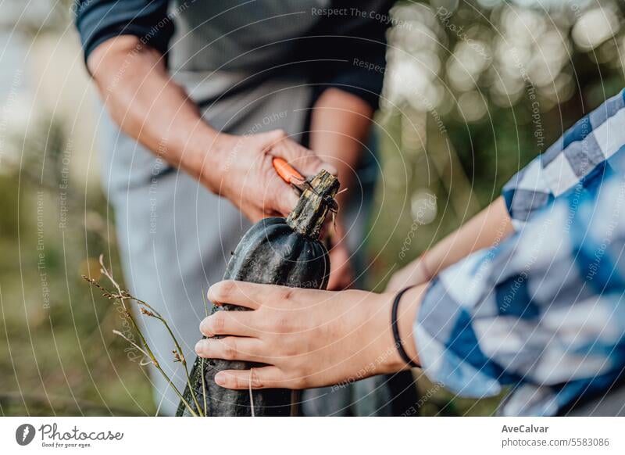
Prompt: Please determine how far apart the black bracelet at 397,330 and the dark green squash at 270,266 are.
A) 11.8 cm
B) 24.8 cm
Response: A) 11.8 cm

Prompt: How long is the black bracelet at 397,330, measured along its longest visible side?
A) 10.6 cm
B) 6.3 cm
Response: B) 6.3 cm

